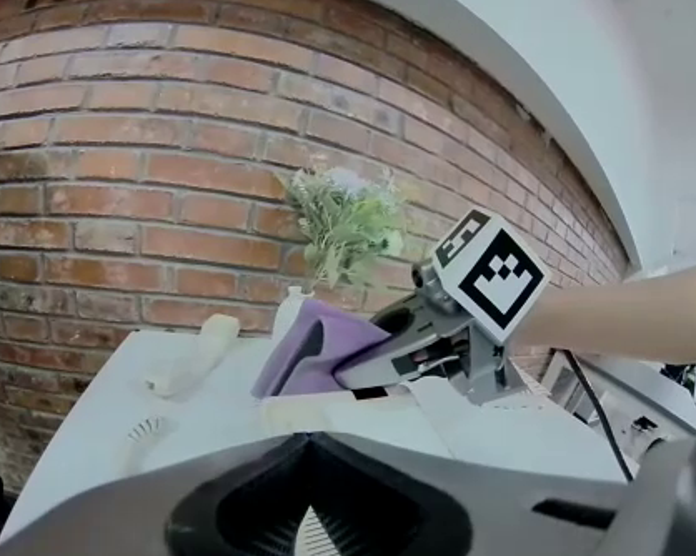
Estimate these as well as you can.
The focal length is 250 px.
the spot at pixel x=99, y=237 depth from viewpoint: 286 mm
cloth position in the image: x=315, y=345
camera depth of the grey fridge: not found
